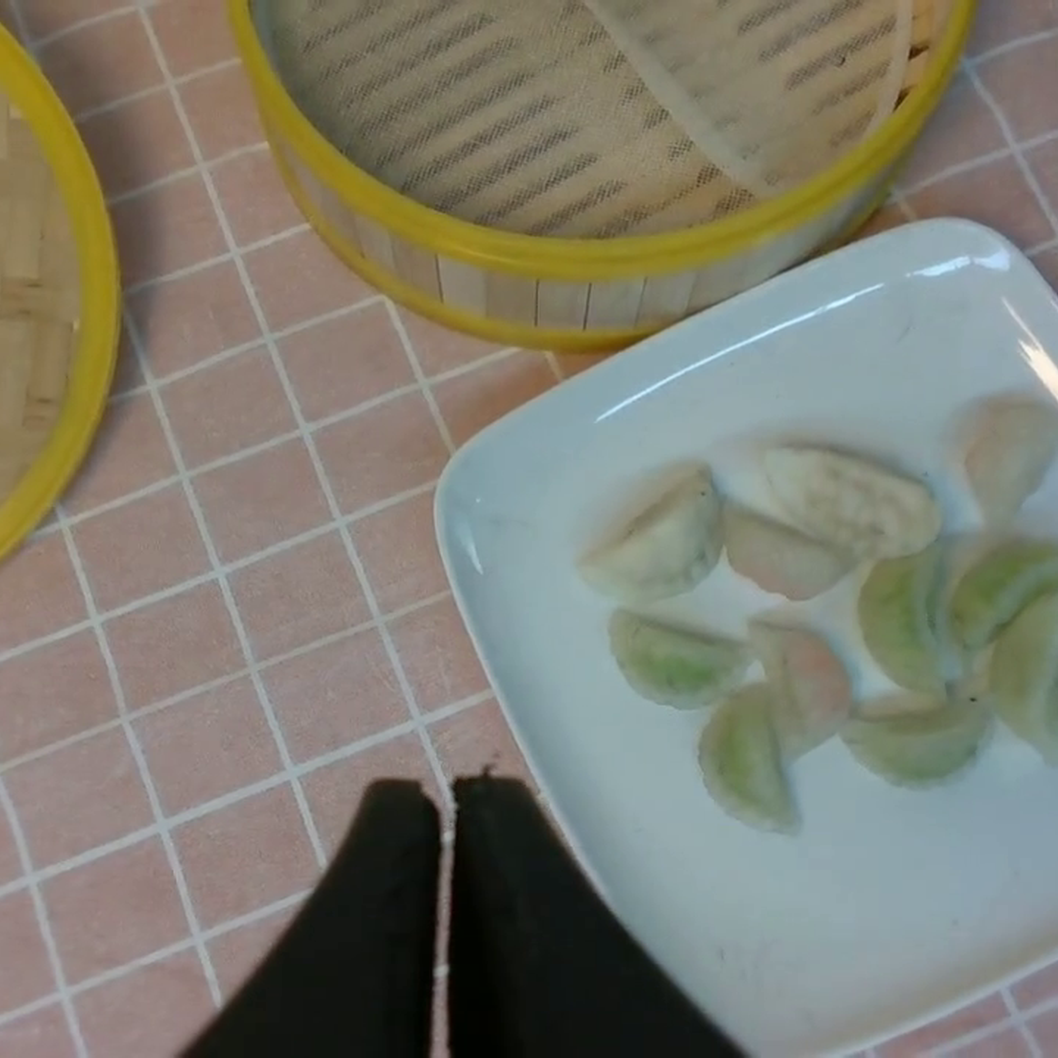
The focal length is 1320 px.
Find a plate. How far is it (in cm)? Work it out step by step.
Location: (836, 930)
Edges: (703, 313), (1051, 958)
Apparent span = √((1051 − 703)² + (958 − 313)²) = 733 px
Real span ≈ 24.0 cm
Depth = focal length × real span / apparent span = 1320 × 24.0 / 733 = 43.2 cm
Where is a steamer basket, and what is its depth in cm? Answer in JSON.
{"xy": [567, 296], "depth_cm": 45.6}
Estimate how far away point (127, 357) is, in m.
0.503
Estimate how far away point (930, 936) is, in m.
0.426
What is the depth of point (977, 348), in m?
0.474
